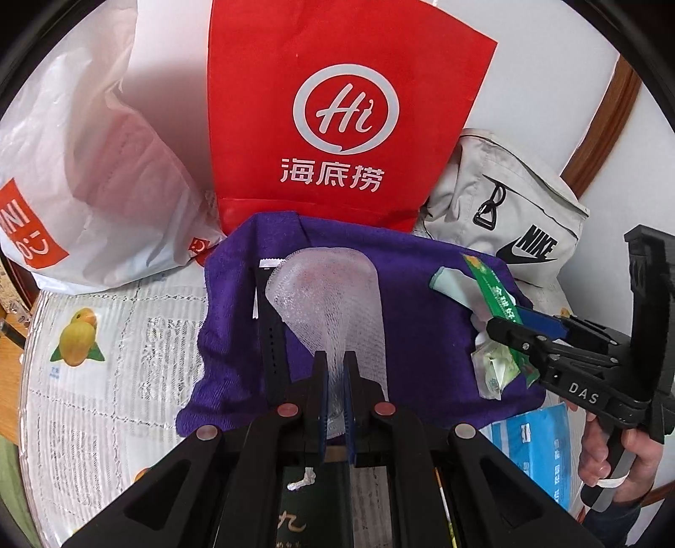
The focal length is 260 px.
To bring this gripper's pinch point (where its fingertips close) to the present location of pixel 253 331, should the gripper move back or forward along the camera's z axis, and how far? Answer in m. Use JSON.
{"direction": "forward", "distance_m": 0.079}

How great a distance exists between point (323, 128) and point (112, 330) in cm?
26.6

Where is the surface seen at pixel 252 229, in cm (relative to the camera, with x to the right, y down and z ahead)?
(-7.7, -6.0, 23.5)

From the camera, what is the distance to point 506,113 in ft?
0.911

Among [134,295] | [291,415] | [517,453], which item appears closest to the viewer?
[291,415]

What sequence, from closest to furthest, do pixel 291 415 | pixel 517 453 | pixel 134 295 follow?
1. pixel 291 415
2. pixel 517 453
3. pixel 134 295

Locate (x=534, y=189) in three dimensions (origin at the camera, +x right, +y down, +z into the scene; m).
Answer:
(0.274, -0.142, 0.252)

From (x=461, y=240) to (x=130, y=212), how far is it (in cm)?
36.0

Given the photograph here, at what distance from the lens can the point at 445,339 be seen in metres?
0.254

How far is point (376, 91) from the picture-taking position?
0.152 m

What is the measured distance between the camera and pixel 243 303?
204 millimetres

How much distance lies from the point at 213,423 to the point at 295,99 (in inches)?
9.10

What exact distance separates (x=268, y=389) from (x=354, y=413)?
13.3 centimetres

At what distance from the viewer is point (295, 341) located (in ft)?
0.720

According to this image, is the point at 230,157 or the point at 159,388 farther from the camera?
the point at 230,157

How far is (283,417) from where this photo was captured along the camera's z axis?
2.93 inches

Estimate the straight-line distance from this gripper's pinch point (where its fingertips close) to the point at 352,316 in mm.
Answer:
29

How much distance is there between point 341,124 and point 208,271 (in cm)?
16.5

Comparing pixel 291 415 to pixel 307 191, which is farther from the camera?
pixel 307 191

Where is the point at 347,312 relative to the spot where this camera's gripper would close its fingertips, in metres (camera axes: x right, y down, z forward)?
(0.008, -0.024, 0.016)

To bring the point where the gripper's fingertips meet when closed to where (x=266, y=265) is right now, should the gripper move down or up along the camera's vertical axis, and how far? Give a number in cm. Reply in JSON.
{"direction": "up", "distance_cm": 6.0}

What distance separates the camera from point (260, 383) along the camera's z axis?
0.630 feet

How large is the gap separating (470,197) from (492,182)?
38 millimetres

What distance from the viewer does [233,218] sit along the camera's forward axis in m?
0.252

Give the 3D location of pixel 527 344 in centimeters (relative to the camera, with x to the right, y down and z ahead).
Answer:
(13.0, 3.5, 13.6)

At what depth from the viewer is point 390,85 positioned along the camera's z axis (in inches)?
5.81

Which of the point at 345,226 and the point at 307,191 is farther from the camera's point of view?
the point at 345,226
